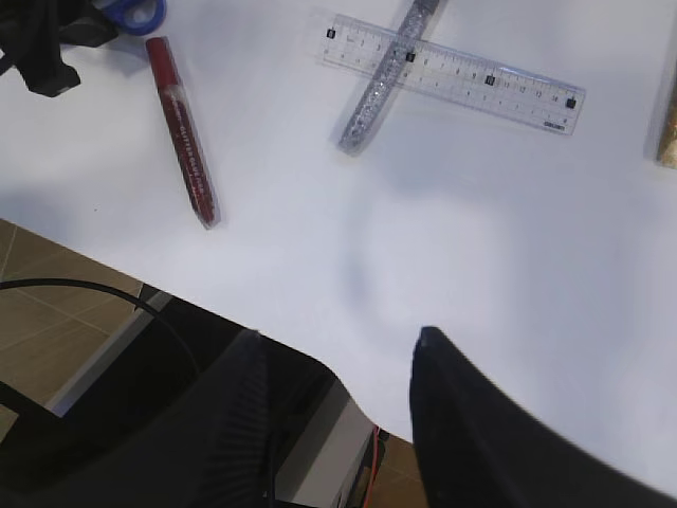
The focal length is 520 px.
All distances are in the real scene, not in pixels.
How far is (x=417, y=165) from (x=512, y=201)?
2.49 inches

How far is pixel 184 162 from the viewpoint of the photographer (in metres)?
0.345

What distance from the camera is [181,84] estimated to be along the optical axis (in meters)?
0.356

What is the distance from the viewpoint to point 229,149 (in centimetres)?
35.4

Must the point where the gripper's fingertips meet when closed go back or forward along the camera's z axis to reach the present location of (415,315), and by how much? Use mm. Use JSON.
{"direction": "forward", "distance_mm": 218}

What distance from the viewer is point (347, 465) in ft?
2.796

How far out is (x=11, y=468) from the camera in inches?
16.20

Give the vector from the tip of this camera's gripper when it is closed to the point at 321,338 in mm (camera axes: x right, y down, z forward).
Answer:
(-12, 44, 230)

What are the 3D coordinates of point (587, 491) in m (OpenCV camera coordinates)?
(0.029, 0.030, 0.061)

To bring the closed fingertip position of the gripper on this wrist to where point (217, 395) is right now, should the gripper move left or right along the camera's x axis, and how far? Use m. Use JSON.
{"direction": "left", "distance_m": 0.019}

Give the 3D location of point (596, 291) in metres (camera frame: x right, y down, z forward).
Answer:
(0.156, 0.035, 0.319)

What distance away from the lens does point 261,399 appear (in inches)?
4.24

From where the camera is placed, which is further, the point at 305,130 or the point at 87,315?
the point at 87,315

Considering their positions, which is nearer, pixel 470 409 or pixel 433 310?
pixel 470 409

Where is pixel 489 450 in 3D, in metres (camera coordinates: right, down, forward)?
(0.020, 0.029, 0.071)

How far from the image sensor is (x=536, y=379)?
328 mm

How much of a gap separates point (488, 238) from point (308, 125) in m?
0.138

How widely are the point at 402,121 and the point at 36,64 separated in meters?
0.207

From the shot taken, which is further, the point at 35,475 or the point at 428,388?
the point at 35,475

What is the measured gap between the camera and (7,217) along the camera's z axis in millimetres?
387

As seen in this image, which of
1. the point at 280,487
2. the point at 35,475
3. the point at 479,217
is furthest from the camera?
the point at 280,487

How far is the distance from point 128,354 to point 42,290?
0.829 meters

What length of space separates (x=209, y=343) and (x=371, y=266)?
0.303m

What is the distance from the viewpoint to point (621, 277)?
31.6 cm

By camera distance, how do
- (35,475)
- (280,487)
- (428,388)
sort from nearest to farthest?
(428,388) → (35,475) → (280,487)

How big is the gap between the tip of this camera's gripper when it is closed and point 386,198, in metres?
0.224

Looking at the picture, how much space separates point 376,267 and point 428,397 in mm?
242
